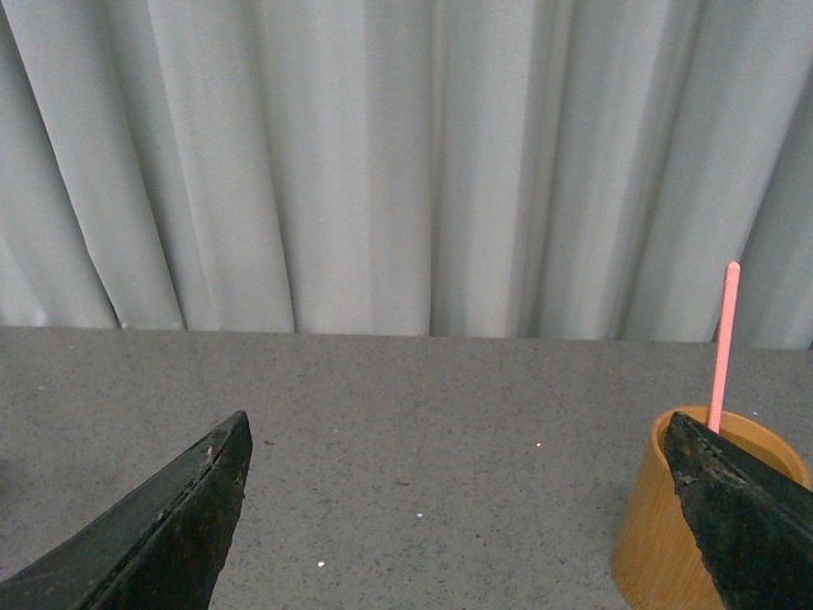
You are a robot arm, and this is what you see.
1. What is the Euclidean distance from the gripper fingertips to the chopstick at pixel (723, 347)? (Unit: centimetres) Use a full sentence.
The Euclidean distance from the gripper fingertips to the chopstick at pixel (723, 347) is 28.5 cm.
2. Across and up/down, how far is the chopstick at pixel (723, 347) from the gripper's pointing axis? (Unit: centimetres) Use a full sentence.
The alignment correction needed for the chopstick at pixel (723, 347) in the gripper frame is 18.9 cm to the right and 10.7 cm down.
